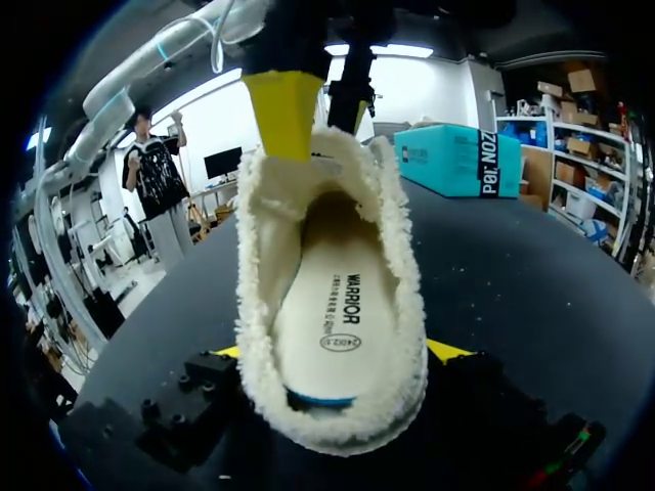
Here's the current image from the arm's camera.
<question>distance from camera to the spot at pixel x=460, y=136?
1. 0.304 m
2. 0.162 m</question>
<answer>1.</answer>
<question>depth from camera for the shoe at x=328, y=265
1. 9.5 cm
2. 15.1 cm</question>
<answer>2.</answer>
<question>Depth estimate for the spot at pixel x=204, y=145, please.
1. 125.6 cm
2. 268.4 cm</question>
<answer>2.</answer>
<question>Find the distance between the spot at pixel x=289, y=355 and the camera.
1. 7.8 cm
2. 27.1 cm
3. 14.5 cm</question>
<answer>1.</answer>
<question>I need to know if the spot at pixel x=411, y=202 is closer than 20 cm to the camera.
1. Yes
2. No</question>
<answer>2.</answer>
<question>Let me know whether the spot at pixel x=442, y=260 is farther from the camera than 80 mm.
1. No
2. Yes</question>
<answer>2.</answer>
